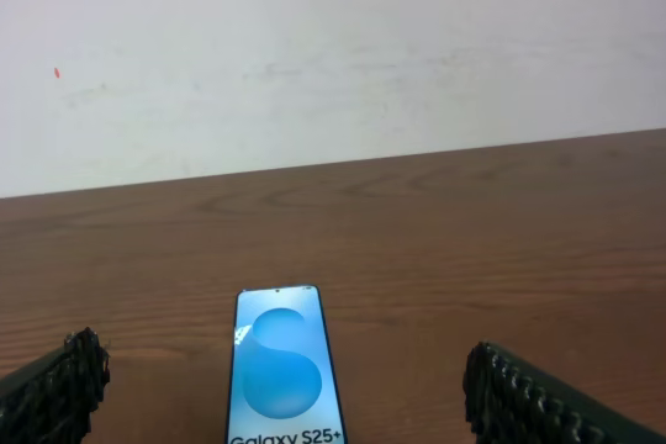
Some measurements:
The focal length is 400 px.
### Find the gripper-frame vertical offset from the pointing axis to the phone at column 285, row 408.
Down by 151 mm

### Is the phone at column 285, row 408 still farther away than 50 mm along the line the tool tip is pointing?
Yes

